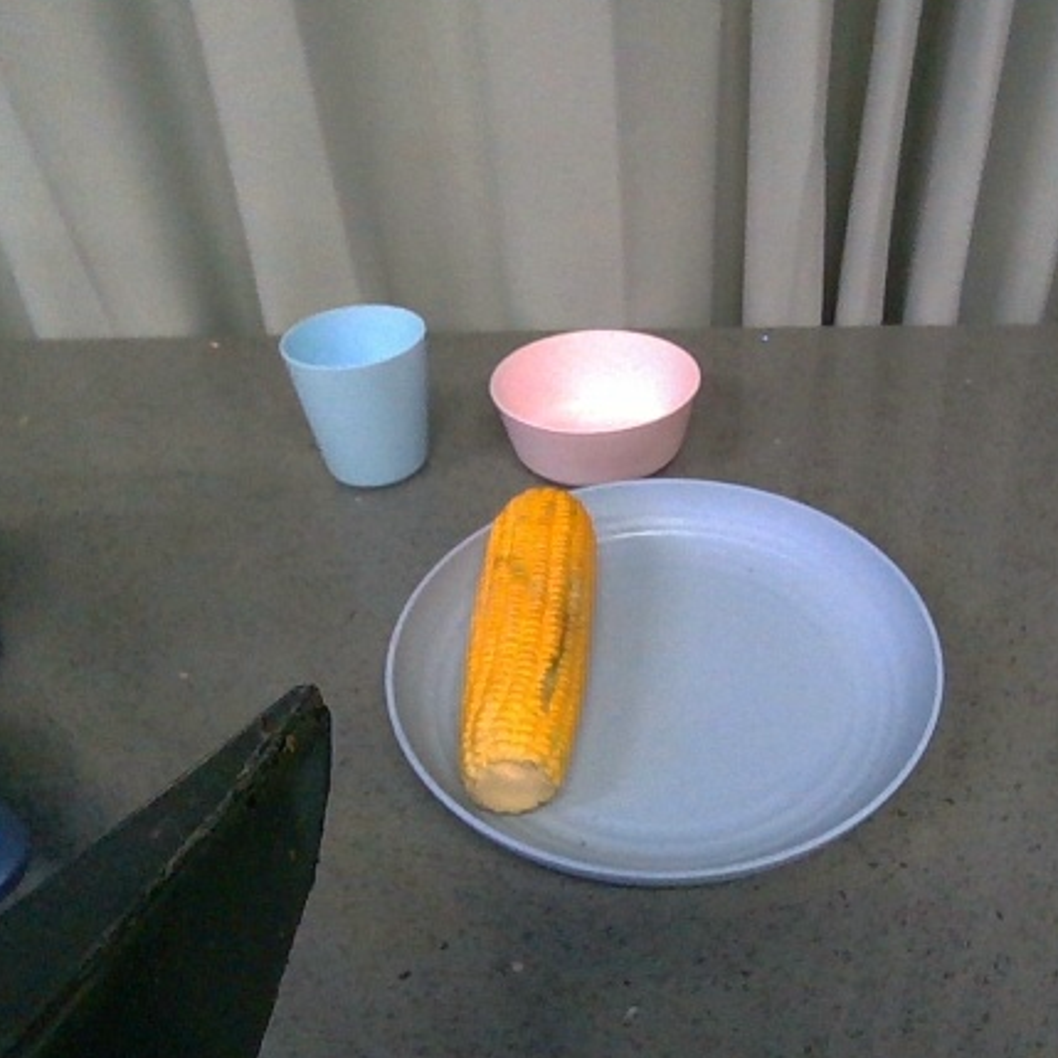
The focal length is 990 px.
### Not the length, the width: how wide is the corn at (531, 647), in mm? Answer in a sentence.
The true width of the corn at (531, 647) is 46 millimeters.

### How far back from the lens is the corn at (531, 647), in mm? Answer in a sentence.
The z-distance from the camera to the corn at (531, 647) is 372 millimeters.

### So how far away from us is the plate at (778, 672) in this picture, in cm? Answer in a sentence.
Seen from the camera, the plate at (778, 672) lies at a depth of 41.7 centimeters.

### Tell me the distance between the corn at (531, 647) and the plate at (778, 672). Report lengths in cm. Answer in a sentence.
The distance from the corn at (531, 647) to the plate at (778, 672) is 11.0 centimeters.

